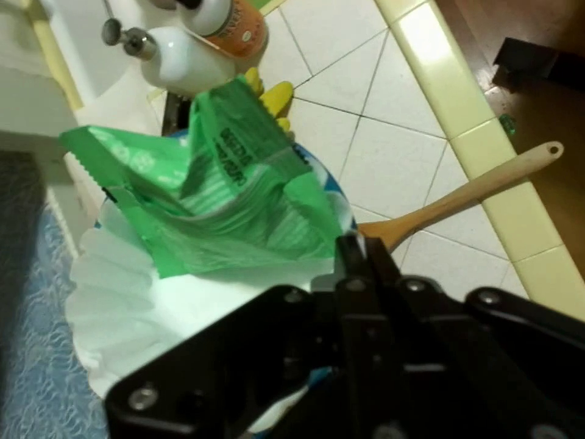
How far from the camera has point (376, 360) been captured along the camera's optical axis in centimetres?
9.0

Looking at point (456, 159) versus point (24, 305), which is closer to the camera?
point (24, 305)

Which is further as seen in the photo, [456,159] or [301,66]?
[301,66]

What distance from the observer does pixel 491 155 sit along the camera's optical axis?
0.504 meters

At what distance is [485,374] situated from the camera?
0.284 ft

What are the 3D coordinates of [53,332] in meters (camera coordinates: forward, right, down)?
(0.275, -0.150, 0.071)

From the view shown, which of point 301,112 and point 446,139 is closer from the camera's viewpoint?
point 446,139

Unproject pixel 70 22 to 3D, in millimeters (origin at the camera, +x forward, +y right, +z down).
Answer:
(737, -372, -330)

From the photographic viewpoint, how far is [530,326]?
4.33 inches

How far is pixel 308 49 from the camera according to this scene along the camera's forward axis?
1.886 feet

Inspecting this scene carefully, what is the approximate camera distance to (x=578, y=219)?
1225 mm

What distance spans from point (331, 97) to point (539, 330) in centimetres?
49.4

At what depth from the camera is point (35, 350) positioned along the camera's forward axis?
11.13 inches

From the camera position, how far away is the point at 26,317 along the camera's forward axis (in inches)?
11.15

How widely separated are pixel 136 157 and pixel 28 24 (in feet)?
2.460

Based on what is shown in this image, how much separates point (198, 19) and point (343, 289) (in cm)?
45.7

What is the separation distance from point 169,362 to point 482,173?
1.592ft
